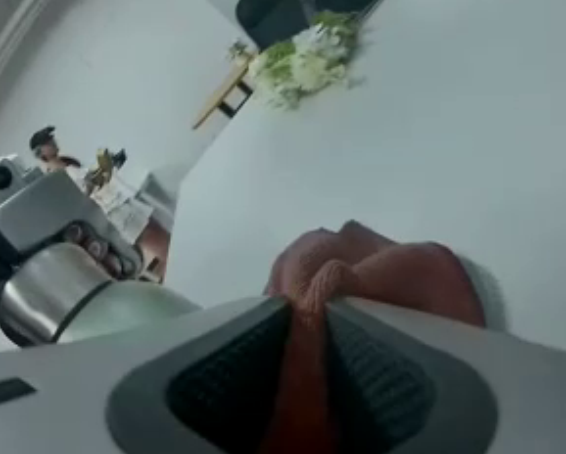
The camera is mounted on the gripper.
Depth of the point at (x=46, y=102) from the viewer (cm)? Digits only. 251.1
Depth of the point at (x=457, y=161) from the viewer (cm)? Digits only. 15.5
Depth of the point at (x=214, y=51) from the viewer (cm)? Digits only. 252.0
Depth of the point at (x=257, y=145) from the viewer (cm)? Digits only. 45.8
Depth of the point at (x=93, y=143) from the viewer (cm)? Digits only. 279.3
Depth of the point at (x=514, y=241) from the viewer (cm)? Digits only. 11.3
